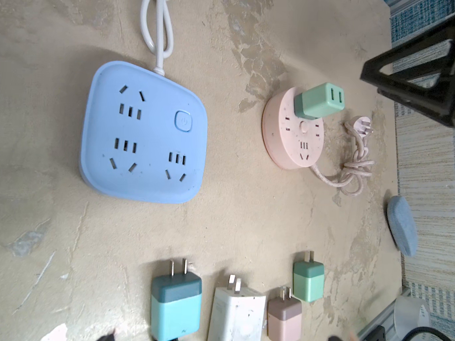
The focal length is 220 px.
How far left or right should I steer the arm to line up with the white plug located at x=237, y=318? Right: 0.014 m.
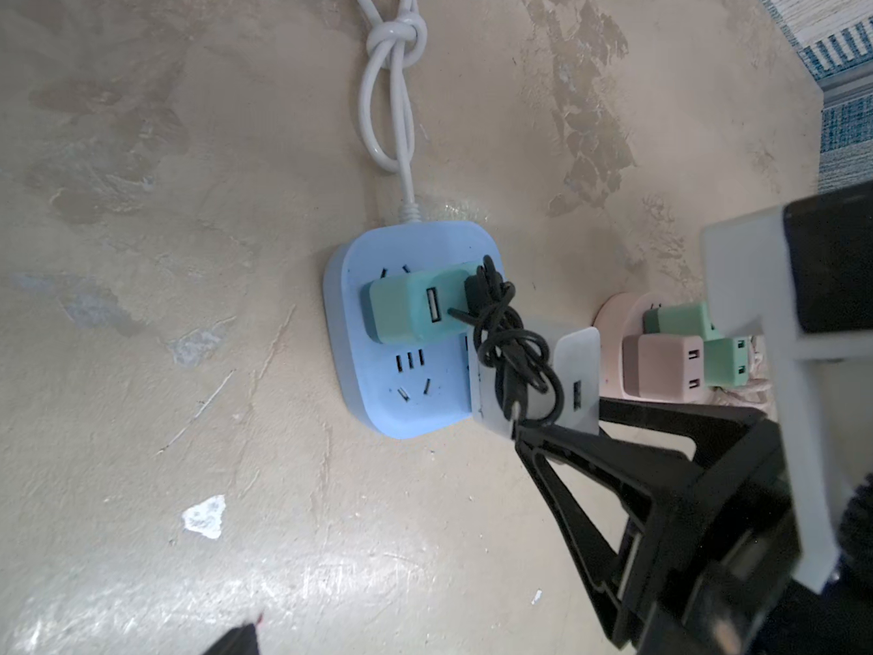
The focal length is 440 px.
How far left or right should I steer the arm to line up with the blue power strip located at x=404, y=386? Left: 0.030 m.
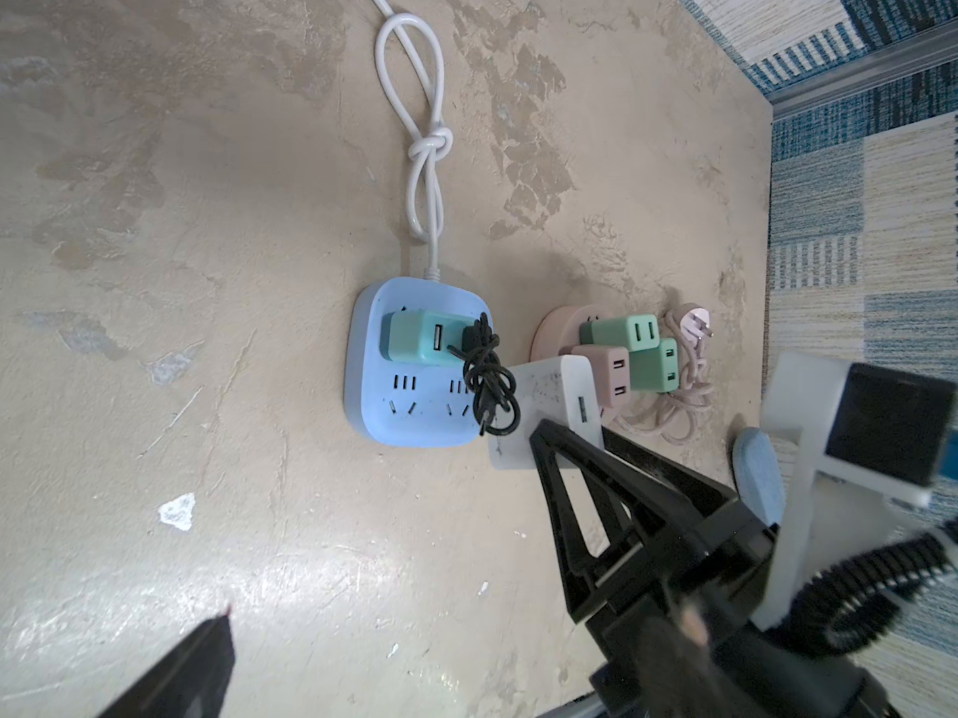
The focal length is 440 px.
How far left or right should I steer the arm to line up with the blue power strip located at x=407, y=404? Left: 0.021 m.
